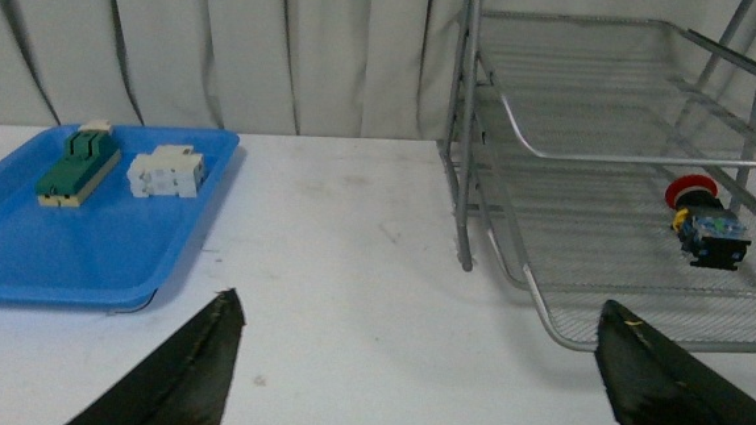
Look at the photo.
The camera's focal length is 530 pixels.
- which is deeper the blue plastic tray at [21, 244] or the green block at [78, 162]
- The green block
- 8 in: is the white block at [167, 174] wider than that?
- No
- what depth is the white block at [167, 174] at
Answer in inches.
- 23.4 in
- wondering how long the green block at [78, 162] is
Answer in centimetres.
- 11.8 cm
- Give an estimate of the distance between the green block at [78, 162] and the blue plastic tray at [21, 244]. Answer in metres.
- 0.122 m
